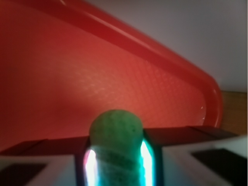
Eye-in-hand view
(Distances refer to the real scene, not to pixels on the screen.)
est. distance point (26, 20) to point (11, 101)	8.4 cm
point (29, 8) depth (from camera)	11.6 cm
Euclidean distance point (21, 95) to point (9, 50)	4.7 cm
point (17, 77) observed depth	12.3 cm
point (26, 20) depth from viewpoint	11.8 cm
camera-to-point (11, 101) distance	12.3 cm
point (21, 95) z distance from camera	12.6 cm
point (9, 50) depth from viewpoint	11.7 cm
